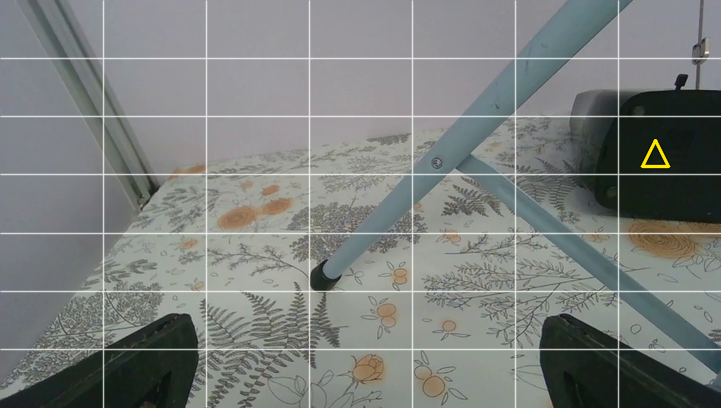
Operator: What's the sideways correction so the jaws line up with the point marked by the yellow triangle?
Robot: right 206 mm
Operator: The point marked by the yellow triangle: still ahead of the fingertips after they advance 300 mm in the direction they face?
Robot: no
